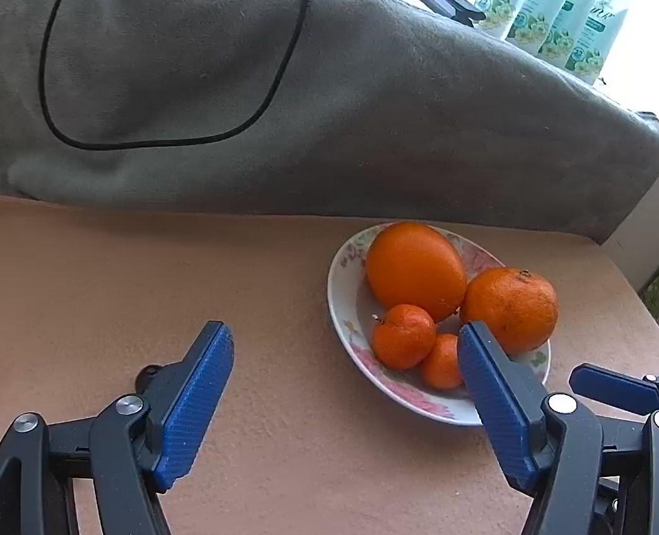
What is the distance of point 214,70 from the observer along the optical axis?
210mm

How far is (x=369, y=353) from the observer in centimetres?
23.2

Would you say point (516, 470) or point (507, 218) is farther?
point (507, 218)

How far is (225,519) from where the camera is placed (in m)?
0.161

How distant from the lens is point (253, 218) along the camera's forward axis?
0.303m

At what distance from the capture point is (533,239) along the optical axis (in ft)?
1.304

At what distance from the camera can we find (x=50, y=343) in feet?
0.626

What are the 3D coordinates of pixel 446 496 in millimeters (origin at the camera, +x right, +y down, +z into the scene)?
(67, 138, 194)

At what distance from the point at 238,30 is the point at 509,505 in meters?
0.337

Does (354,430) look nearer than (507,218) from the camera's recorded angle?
Yes

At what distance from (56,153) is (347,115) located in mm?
219

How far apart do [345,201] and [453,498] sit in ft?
0.752

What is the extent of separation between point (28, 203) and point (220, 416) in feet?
0.750

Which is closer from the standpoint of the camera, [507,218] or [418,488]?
[418,488]

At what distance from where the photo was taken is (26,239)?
22.7 centimetres

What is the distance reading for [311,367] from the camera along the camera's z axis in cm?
23.8

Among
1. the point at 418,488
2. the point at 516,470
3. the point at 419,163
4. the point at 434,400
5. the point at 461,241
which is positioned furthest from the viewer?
the point at 461,241

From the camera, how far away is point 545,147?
30.8 centimetres

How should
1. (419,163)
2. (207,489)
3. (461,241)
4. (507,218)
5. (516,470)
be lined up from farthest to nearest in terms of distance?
(507,218) → (461,241) → (419,163) → (207,489) → (516,470)

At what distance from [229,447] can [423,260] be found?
0.538 ft

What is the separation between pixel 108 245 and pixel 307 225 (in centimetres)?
15.9

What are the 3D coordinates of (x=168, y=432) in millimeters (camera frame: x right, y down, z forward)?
(-34, 36, 72)

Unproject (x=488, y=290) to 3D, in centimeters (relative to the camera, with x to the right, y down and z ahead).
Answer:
(10.5, 1.7, 24.3)
